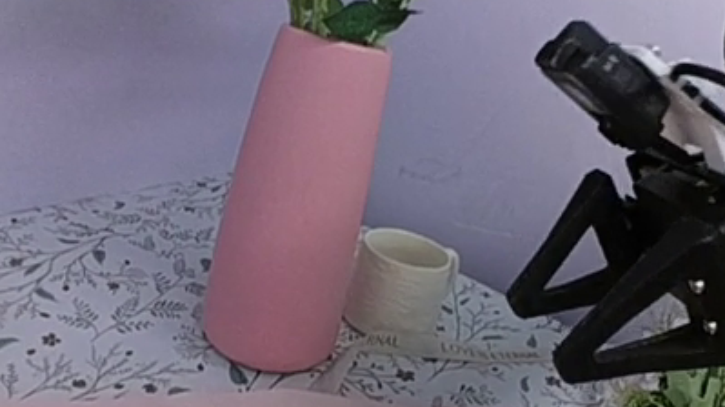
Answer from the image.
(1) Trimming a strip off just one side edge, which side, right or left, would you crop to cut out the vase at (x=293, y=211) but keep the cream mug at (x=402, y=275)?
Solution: left
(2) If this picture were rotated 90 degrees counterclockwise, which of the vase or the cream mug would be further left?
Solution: the vase
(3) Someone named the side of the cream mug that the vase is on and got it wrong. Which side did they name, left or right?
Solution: right
